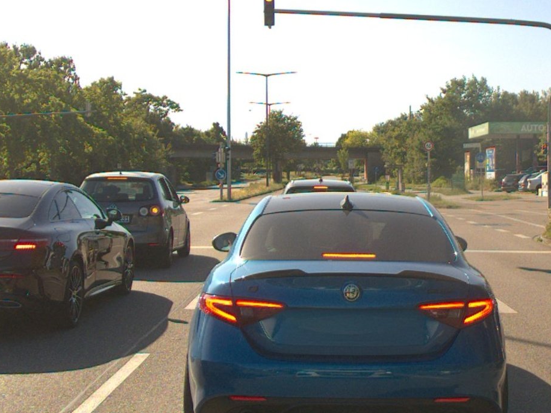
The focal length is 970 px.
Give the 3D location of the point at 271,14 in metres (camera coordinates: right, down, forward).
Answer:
(-0.09, -4.69, 24.79)

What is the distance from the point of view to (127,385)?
7.36 m

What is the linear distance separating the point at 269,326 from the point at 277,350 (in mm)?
129

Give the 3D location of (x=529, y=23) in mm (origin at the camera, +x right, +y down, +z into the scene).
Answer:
(6583, -4524, 24699)

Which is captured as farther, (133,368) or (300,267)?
(133,368)

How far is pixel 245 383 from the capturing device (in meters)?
4.98

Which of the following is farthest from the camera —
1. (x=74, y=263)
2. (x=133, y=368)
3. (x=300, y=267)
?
(x=74, y=263)

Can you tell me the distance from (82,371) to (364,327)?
11.3 feet

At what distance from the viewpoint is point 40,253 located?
9311 mm

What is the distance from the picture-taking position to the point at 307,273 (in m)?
5.02

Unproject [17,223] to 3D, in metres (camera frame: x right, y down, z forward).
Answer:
(-2.40, 0.15, 9.27)

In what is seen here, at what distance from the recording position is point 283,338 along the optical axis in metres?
5.04

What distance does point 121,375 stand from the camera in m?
7.60

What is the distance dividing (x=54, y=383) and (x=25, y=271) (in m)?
1.99

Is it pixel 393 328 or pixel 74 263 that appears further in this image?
pixel 74 263

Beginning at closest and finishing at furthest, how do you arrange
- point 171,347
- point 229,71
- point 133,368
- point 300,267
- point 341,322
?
point 341,322, point 300,267, point 133,368, point 171,347, point 229,71

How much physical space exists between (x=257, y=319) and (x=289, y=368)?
28 centimetres

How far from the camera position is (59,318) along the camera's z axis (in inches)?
390

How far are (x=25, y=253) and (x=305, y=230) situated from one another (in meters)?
4.32

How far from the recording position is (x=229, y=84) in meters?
61.9

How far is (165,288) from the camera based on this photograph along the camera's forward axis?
13.6m

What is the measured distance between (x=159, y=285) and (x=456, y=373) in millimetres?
9542

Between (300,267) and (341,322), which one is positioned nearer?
(341,322)
